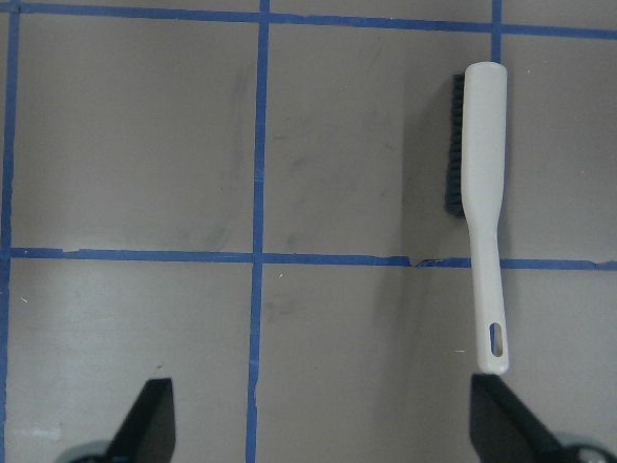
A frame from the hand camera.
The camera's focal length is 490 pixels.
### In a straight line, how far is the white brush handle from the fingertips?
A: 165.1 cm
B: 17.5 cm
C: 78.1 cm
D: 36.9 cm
D

